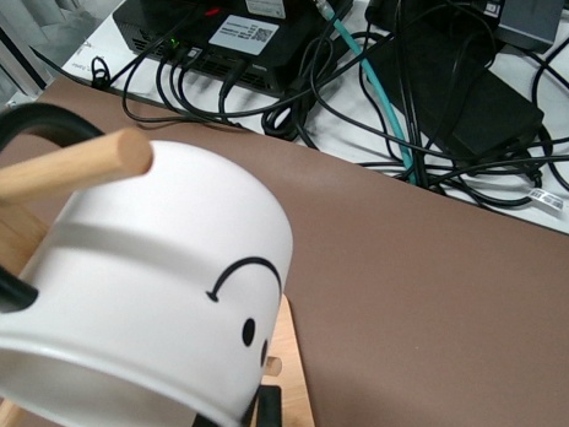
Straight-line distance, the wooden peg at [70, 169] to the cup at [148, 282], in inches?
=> 1.6 in.
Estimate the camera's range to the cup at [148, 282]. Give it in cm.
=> 12.9 cm.
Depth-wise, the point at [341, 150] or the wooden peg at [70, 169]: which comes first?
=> The wooden peg at [70, 169].
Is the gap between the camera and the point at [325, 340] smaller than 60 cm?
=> Yes.
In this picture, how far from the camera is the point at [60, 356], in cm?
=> 11.2 cm.
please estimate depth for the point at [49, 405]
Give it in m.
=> 0.167 m.
